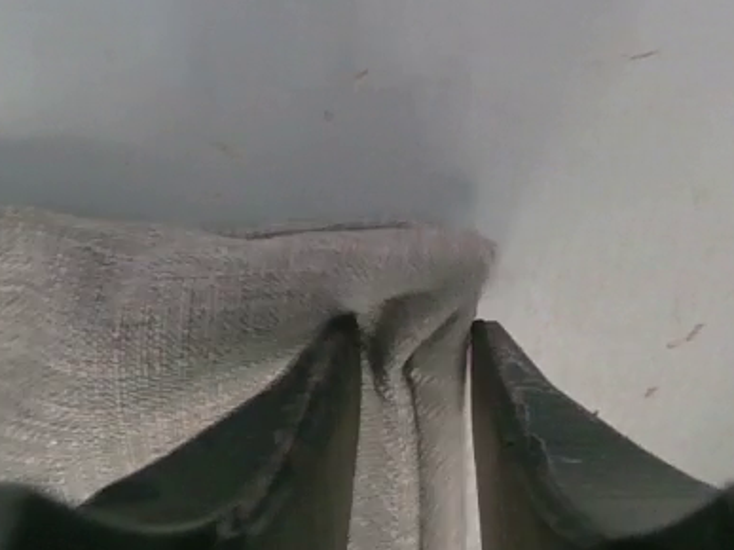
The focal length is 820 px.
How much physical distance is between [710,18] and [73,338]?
12.0cm

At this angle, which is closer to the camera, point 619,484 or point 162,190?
point 619,484

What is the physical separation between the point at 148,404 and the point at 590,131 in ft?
0.296

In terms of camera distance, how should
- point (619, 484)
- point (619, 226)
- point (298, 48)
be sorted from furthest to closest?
point (619, 226)
point (298, 48)
point (619, 484)

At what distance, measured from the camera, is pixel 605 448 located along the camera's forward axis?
87 millimetres

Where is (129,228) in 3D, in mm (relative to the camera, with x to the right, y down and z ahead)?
(-39, -8, 137)

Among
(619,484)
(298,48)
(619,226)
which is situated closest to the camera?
(619,484)

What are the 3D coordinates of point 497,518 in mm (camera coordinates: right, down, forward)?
(17, 31, 105)

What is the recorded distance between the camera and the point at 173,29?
12.7 centimetres

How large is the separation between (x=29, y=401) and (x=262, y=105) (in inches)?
2.54

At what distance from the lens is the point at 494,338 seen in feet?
0.428

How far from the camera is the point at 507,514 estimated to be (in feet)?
0.311

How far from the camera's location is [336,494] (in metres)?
0.130

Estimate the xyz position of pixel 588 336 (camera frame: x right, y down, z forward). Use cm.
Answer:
(4.5, 1.2, 16.2)

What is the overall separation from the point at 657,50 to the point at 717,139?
0.071 feet

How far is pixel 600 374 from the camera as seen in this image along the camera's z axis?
0.166m

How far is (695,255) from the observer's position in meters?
0.155

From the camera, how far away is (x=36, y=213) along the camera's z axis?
137mm

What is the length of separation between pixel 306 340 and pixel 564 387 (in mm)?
58

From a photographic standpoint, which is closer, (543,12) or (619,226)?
(543,12)

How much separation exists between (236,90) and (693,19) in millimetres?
77

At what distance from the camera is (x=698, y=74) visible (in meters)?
0.138

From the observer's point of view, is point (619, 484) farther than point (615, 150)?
No
